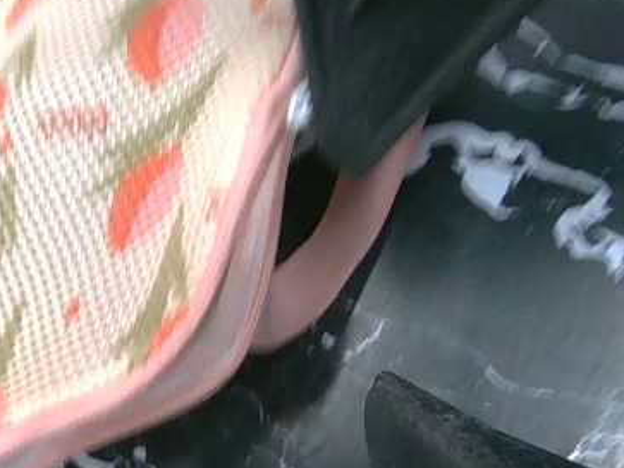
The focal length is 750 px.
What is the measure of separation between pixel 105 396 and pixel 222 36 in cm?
9.4

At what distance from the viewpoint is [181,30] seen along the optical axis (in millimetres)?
195

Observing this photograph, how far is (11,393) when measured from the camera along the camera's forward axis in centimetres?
17.3

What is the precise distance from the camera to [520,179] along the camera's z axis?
0.797ft

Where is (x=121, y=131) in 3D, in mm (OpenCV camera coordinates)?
(-50, -27, 191)

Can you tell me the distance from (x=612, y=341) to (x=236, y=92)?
0.424ft

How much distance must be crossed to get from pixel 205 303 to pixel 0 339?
0.060m

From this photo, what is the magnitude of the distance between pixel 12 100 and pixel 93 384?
0.283ft

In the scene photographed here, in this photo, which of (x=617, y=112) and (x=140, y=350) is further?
(x=617, y=112)

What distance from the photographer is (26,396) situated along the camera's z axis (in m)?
0.172

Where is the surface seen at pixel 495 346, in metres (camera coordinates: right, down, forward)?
(0.053, 0.034, 0.232)

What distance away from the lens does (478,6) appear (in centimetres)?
13.9

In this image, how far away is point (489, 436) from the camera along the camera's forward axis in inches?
4.35

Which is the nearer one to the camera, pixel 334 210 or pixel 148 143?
pixel 148 143

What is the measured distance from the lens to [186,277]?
0.544 feet

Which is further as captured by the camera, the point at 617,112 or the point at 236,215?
the point at 617,112

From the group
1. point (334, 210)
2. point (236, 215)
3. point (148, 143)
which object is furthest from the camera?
point (334, 210)

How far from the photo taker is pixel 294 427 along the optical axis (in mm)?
233

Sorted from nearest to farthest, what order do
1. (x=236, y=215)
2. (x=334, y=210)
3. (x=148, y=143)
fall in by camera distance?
(x=236, y=215) < (x=148, y=143) < (x=334, y=210)

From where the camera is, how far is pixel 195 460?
0.235 meters

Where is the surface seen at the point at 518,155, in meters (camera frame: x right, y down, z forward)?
(0.061, -0.023, 0.245)

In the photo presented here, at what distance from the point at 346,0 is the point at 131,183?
71 millimetres

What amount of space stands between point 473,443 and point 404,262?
0.450ft
